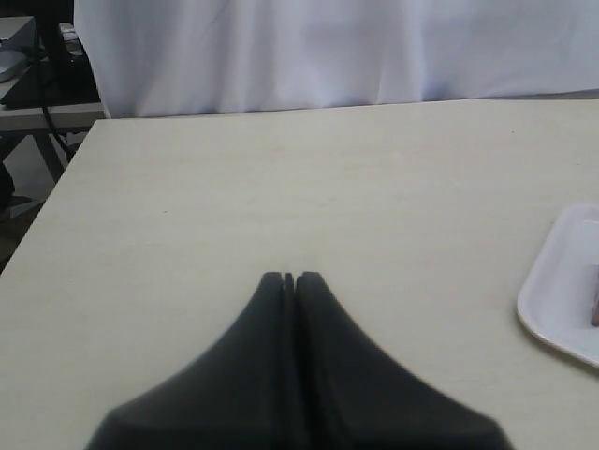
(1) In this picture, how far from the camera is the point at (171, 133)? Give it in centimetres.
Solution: In camera coordinates, the point at (171, 133) has a depth of 63.8 centimetres.
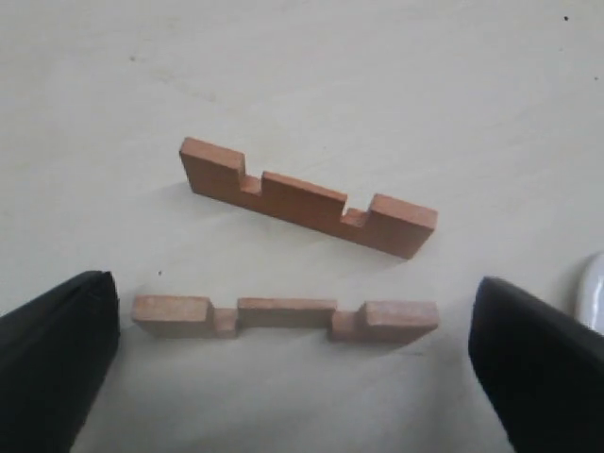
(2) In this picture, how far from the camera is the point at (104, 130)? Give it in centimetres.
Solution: In camera coordinates, the point at (104, 130) has a depth of 16.5 centimetres.
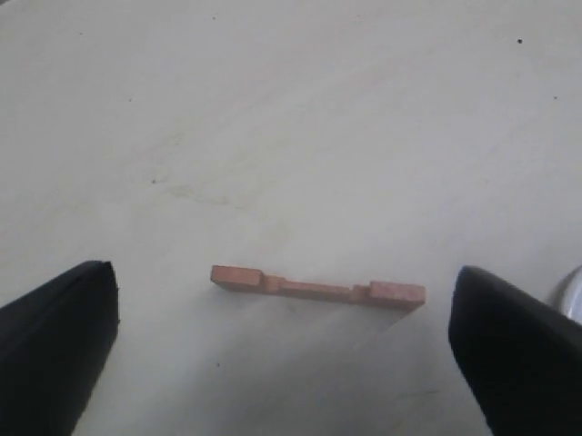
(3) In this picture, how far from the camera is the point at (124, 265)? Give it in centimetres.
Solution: In camera coordinates, the point at (124, 265) has a depth of 19.6 centimetres.
